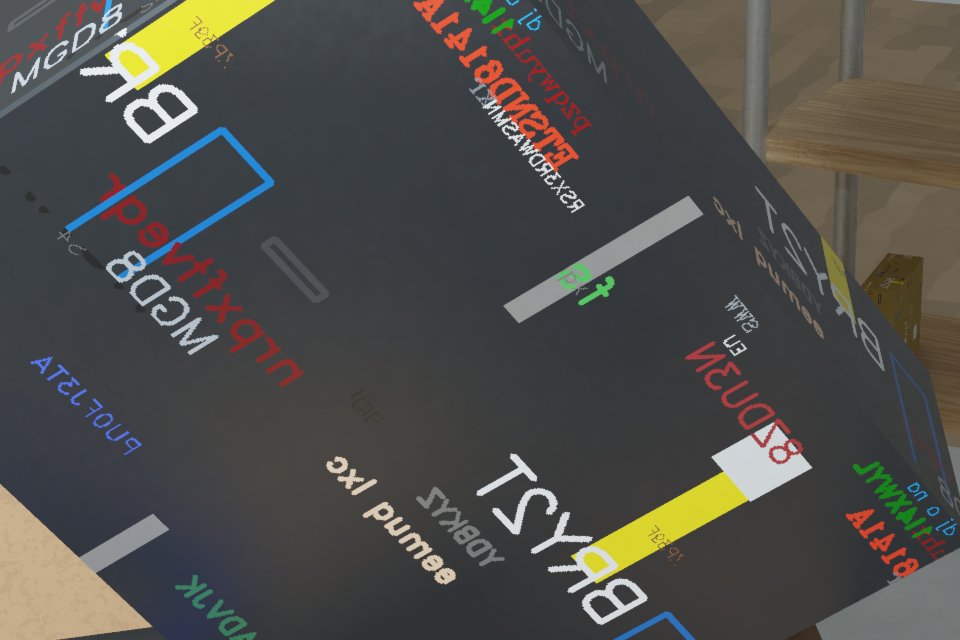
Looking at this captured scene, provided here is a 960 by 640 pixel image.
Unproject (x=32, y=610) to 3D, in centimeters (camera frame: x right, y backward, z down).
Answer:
(-12.1, -78.7, 7.8)

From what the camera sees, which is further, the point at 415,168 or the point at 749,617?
the point at 749,617

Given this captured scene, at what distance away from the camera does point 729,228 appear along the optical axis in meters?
0.56

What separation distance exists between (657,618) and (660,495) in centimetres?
3.3

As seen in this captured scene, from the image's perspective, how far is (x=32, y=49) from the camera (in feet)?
1.79

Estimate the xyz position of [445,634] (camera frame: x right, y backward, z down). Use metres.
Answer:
(-0.007, -0.611, 0.066)

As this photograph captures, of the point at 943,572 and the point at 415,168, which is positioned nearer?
the point at 415,168

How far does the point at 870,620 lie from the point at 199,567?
0.38 m

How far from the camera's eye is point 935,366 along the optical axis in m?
2.07

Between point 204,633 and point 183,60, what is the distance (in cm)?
13.9

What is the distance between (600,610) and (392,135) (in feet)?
0.41

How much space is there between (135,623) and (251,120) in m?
0.29

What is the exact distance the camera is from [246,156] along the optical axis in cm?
54.0

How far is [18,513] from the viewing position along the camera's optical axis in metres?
0.78

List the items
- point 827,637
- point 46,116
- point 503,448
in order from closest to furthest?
point 46,116, point 503,448, point 827,637

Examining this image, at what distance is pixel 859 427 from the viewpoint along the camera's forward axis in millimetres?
581

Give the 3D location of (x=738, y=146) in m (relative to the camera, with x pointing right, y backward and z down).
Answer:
(0.053, -0.601, -0.036)

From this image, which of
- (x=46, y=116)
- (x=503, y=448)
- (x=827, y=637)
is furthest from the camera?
(x=827, y=637)

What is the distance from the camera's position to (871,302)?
0.63m

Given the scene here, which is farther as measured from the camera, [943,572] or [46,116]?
[943,572]

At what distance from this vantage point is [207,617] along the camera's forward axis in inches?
23.89

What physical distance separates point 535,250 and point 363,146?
40 mm

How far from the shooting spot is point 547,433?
0.58 meters
